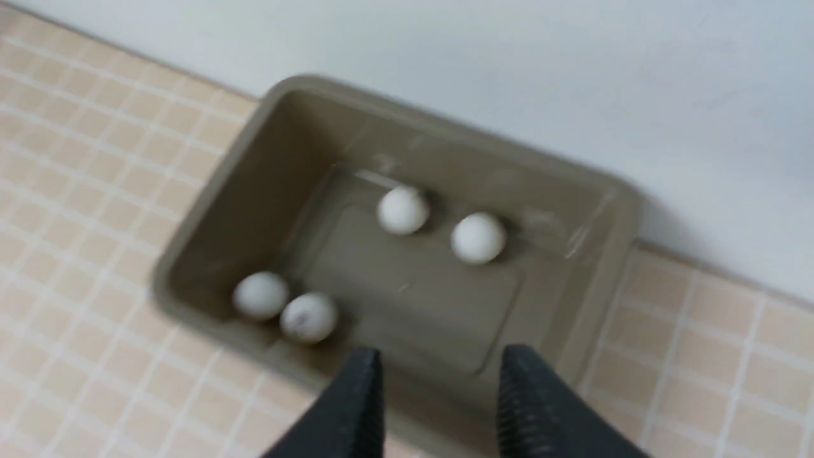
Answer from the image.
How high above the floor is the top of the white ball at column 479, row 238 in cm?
Its top is 4.2cm up.
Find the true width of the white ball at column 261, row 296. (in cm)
Roughly 4.1cm.
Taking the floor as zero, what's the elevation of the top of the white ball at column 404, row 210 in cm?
It reaches 4.6cm.
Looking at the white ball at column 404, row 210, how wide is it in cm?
Somewhere near 4.3cm.
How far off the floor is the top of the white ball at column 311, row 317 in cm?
It reaches 4.6cm.
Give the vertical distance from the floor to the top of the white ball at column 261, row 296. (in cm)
It reaches 4.9cm.
